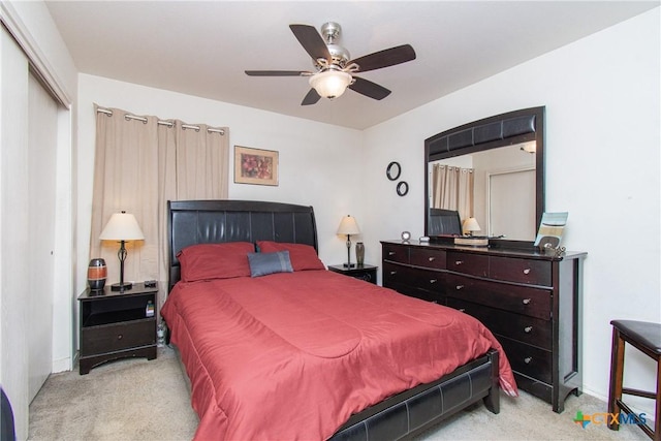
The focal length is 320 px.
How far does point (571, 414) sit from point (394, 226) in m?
2.54

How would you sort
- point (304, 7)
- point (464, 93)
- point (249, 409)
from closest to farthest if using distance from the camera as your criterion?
point (249, 409), point (304, 7), point (464, 93)

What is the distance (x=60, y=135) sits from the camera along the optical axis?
2.62 meters

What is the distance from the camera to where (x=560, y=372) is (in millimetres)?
2119

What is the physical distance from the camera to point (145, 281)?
3.14m

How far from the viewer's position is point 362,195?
15.6 feet

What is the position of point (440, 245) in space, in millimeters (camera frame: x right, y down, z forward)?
(1073, 242, 3086)

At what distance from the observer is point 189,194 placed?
134 inches

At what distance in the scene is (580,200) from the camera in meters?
2.39

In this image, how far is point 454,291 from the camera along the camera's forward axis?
8.98 feet

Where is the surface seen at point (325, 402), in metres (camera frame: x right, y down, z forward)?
(-0.02, 0.76, 1.33)

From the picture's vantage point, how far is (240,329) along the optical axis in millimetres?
1696

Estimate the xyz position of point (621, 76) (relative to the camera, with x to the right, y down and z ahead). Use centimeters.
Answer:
(201, -99, 219)

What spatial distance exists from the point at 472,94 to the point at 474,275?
1817mm

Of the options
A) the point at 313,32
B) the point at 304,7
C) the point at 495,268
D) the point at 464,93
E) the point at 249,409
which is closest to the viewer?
the point at 249,409

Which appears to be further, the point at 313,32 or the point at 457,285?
the point at 457,285

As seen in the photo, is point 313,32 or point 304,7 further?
point 304,7

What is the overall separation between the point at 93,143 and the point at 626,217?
174 inches

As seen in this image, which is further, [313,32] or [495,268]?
[495,268]

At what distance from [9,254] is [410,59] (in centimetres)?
240

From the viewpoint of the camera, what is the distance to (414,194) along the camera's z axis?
3.88m

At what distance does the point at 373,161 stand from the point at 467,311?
8.41 feet

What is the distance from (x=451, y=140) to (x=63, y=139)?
11.6 ft
